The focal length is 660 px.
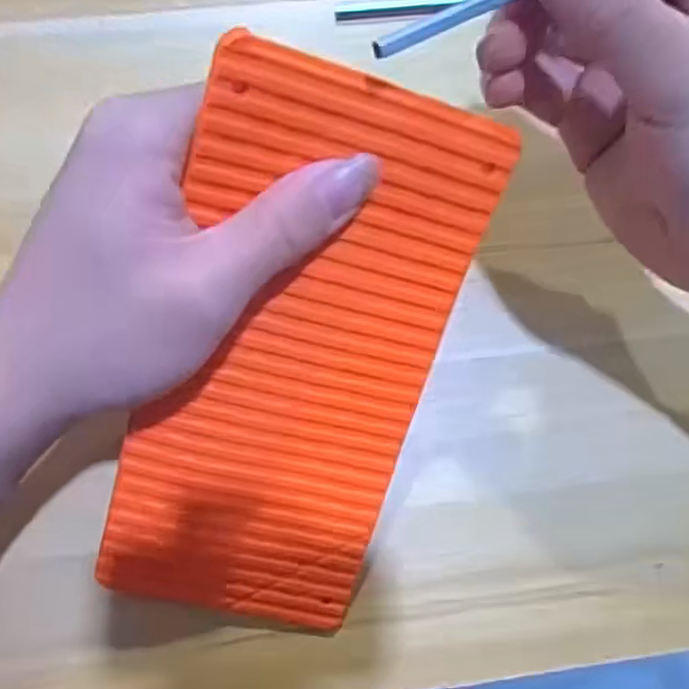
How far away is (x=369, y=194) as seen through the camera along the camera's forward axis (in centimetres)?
20.7

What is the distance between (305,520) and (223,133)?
0.453 feet

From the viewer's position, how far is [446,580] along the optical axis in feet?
0.88

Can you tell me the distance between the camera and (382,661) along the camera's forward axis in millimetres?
259

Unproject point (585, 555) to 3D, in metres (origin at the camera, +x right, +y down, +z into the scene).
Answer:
(0.101, 0.090, 0.277)

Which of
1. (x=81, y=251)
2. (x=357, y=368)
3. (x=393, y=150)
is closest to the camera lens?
(x=81, y=251)

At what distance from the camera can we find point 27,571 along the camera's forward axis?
24.7 cm

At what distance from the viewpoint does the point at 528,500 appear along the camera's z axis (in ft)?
0.91

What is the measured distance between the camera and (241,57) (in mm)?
179

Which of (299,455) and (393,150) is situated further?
(299,455)

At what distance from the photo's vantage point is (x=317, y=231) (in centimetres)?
19.7

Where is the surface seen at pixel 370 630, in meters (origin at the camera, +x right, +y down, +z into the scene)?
(0.010, 0.117, 0.261)

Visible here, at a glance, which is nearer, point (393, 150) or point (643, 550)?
point (393, 150)

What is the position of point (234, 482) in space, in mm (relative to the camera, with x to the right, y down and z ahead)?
(-41, 51, 234)

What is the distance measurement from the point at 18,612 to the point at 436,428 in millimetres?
183

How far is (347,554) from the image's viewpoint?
0.25m

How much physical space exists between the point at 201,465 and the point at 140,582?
0.06 metres

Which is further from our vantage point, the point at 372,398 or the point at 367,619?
the point at 367,619

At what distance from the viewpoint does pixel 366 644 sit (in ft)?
0.85

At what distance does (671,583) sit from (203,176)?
0.25 meters

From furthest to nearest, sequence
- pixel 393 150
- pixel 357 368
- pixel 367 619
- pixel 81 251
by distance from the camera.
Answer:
pixel 367 619
pixel 357 368
pixel 393 150
pixel 81 251

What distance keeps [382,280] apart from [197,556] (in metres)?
0.12
